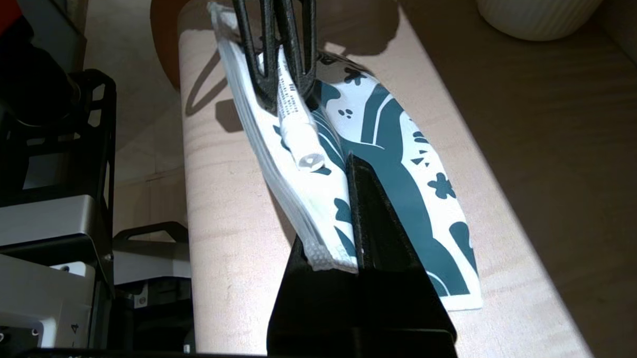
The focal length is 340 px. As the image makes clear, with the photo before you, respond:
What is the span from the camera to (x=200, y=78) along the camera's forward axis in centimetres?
28.8

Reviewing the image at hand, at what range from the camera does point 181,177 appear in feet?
3.68

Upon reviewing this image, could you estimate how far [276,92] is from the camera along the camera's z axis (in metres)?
0.12

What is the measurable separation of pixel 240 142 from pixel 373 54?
0.14 metres

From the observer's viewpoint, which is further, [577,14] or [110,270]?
[110,270]

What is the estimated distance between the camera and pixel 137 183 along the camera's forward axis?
1127 millimetres

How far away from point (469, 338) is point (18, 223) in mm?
497

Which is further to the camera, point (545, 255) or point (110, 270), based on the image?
point (110, 270)

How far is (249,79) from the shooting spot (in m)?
0.13

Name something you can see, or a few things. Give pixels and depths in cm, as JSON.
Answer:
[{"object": "ribbed mug", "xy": [537, 9], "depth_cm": 25.8}]

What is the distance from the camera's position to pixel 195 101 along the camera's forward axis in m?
0.28

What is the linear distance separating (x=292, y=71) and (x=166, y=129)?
1.23m

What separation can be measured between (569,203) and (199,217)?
0.24m

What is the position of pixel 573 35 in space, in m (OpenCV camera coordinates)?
(0.214, -0.121, 0.286)

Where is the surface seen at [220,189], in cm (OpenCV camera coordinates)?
(-6.8, 0.8, 23.7)

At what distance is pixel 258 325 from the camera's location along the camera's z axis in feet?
0.64

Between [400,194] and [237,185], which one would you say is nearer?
[400,194]

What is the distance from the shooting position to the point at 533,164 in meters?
0.23
